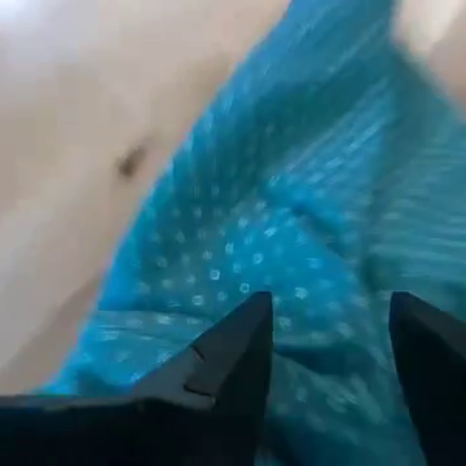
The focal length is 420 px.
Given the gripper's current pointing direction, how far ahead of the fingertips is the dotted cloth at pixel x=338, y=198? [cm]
The dotted cloth at pixel x=338, y=198: 4.5 cm.
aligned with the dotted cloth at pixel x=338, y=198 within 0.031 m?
yes
